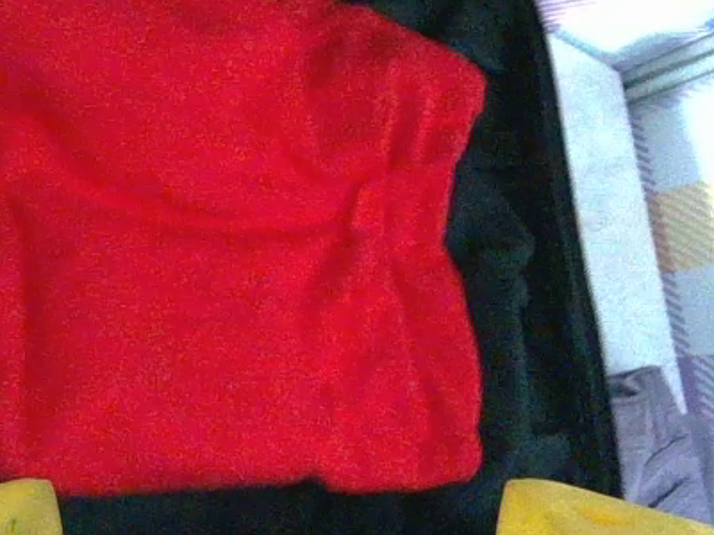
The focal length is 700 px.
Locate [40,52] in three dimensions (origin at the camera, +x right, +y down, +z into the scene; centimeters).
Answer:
(-9.2, -6.2, 19.2)

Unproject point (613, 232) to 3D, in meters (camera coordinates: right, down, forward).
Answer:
(0.225, -0.031, 0.649)

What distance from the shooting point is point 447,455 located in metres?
0.29

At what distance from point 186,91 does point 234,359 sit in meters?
0.09

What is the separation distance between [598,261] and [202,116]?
0.46 m

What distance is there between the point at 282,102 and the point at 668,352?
0.53 meters

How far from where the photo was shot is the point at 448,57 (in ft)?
1.12

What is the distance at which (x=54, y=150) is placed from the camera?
205 mm

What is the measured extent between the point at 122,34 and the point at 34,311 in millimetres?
91

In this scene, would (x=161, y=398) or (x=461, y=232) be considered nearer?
(x=161, y=398)

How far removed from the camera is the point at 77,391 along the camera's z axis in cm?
18.4

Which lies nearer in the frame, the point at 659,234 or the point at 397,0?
the point at 397,0

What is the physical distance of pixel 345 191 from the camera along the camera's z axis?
0.963 feet

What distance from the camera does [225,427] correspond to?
21.8cm

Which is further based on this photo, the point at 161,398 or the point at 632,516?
the point at 161,398

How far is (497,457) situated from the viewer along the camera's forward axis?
30.6cm

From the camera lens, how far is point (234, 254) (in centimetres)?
25.0

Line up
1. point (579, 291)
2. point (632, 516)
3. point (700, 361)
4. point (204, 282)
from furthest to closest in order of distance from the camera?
point (700, 361), point (579, 291), point (204, 282), point (632, 516)

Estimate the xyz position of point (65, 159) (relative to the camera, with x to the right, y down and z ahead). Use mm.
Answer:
(-90, -34, 208)

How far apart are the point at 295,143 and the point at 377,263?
61 millimetres

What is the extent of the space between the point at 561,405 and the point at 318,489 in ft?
0.45

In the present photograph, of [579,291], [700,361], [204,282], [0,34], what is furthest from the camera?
[700,361]

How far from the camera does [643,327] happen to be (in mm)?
650
